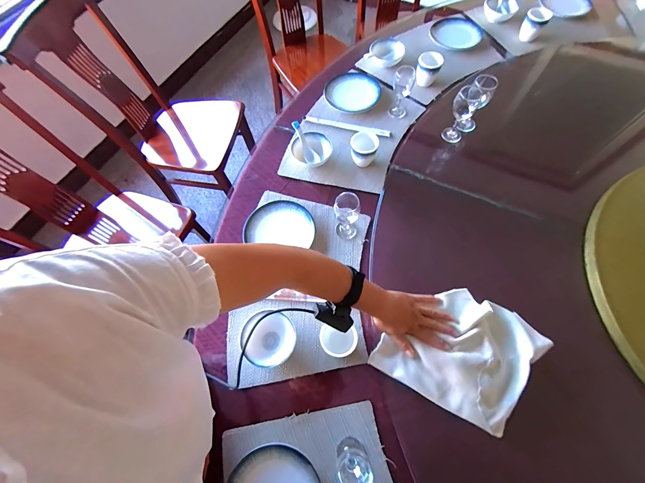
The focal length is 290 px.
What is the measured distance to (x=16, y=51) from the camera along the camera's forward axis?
85.3 centimetres

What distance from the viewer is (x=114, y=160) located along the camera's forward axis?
5.927 feet

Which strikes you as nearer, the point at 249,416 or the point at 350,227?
the point at 249,416

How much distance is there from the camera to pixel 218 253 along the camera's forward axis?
1.083ft

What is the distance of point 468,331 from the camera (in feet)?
1.873

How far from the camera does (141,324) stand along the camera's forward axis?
22.8 cm

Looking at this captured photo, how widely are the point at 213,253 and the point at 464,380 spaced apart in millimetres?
503

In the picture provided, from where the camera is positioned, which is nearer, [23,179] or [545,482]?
[545,482]

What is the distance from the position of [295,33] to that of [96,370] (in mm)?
1892

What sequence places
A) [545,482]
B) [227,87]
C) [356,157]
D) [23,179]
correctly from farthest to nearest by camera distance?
1. [227,87]
2. [23,179]
3. [356,157]
4. [545,482]

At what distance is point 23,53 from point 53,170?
17.84 inches

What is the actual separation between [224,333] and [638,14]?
183.7cm

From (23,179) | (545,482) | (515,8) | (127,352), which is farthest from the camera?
(515,8)

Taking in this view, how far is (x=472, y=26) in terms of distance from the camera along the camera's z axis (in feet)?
3.369

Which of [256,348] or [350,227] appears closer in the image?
[256,348]

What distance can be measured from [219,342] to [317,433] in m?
0.277

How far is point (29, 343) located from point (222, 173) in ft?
4.003

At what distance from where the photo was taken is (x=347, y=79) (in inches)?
37.21

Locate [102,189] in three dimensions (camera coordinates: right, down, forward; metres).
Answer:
(-1.285, -0.304, 1.672)

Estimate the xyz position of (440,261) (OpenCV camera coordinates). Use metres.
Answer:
(0.342, 0.058, 0.832)

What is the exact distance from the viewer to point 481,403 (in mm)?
516

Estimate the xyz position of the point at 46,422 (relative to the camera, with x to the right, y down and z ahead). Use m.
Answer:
(-0.170, 0.111, 0.176)

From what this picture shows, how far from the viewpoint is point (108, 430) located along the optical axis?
202 millimetres
